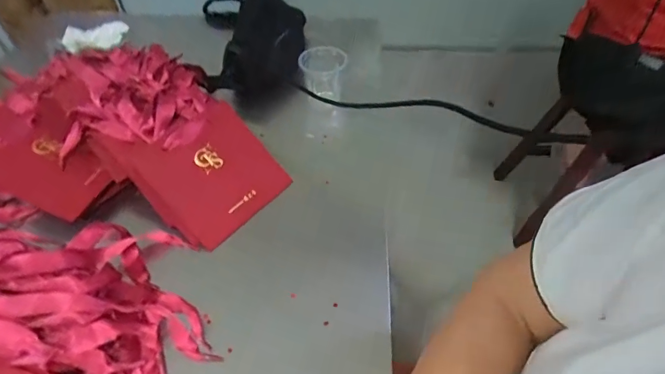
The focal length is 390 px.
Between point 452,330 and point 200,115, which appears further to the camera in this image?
point 200,115

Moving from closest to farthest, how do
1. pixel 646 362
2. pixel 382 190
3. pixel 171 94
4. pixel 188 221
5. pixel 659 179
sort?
pixel 646 362 < pixel 659 179 < pixel 188 221 < pixel 171 94 < pixel 382 190

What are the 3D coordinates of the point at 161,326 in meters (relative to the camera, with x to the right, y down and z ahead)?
(-0.172, 0.140, 0.395)

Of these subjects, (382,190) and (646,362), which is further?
(382,190)

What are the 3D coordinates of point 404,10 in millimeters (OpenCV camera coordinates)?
(84, -205, 457)

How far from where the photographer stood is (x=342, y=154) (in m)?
0.63

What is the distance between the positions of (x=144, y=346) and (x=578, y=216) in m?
0.39

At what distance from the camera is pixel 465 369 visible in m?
0.33

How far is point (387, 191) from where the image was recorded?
0.66m

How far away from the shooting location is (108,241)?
449 millimetres

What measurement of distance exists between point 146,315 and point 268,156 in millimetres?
235

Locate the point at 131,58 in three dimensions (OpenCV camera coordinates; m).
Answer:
(-0.285, -0.182, 0.557)

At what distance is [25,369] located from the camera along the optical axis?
1.097 feet

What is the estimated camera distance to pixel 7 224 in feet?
1.53

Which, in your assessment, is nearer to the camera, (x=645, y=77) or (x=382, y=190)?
(x=382, y=190)

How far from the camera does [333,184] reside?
684 mm

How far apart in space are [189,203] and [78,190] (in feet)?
0.47

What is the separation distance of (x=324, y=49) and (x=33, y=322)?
0.48 metres

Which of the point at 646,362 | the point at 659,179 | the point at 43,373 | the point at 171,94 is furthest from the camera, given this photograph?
the point at 171,94

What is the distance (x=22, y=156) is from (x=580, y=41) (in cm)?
112.7

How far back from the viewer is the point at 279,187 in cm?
50.9

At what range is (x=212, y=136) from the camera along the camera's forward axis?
49.2cm

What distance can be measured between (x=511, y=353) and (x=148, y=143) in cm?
43.2
